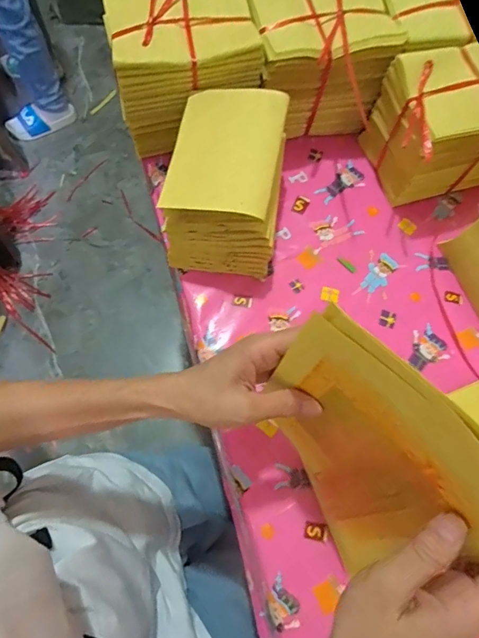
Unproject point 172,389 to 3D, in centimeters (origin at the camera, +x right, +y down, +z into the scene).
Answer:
(-5.0, 5.2, 31.5)

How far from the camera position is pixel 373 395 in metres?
0.25

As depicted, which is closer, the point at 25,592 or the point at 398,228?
the point at 25,592

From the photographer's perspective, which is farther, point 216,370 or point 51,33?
point 51,33

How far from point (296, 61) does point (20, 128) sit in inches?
50.18

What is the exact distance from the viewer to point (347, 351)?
24.1 cm

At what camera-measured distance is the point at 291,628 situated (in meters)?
0.38

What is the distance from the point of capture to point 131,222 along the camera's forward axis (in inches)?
52.20

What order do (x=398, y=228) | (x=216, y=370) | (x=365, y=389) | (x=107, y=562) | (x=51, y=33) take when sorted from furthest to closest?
(x=51, y=33)
(x=398, y=228)
(x=107, y=562)
(x=216, y=370)
(x=365, y=389)

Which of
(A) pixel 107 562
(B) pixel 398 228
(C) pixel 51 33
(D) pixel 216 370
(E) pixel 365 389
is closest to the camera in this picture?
(E) pixel 365 389

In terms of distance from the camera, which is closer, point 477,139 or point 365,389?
point 365,389

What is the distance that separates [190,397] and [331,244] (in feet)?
0.99

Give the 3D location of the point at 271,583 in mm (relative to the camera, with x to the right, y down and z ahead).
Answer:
(29, 242, 391)

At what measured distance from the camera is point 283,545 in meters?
0.40

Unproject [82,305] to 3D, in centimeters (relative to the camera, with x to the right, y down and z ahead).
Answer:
(-47.1, -4.1, 124.7)

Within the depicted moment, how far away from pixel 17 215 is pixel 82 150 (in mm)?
313

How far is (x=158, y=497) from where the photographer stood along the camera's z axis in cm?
55.3

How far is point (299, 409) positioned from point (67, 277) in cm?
115.0

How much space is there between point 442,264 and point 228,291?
0.27 m

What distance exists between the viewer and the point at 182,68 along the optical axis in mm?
435

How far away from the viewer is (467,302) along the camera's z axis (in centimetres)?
50.9

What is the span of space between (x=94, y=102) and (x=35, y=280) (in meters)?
0.69

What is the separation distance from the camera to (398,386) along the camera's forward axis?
224 millimetres
